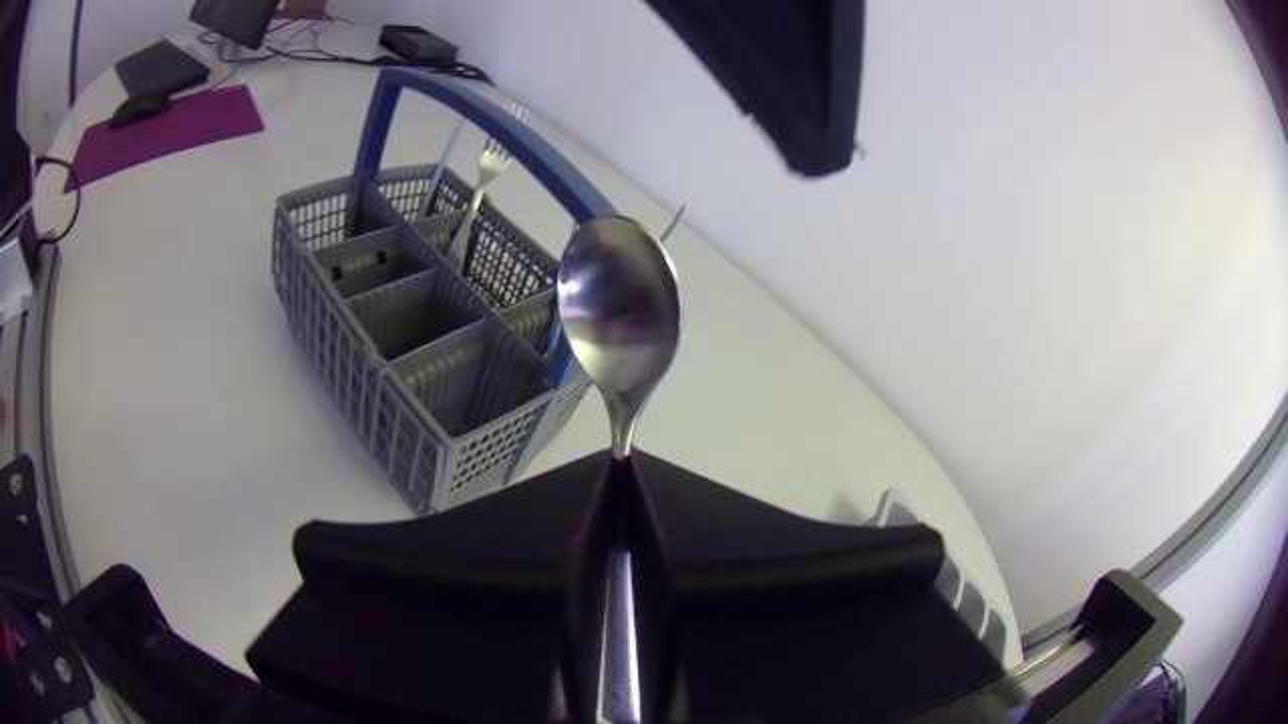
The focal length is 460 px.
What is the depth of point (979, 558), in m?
0.47
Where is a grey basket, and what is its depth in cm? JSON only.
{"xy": [369, 312], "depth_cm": 23.8}
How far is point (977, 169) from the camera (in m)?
0.47
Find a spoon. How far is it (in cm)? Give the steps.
Position in the image: (618, 294)
Endpoints: (568, 338), (679, 338)
Apparent size = 679 - 568 = 111 px
Real size ≈ 2.3 cm
Distance = focal length × real size / apparent size = 460 × 2.3 / 111 = 9.5 cm
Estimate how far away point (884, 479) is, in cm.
50.5
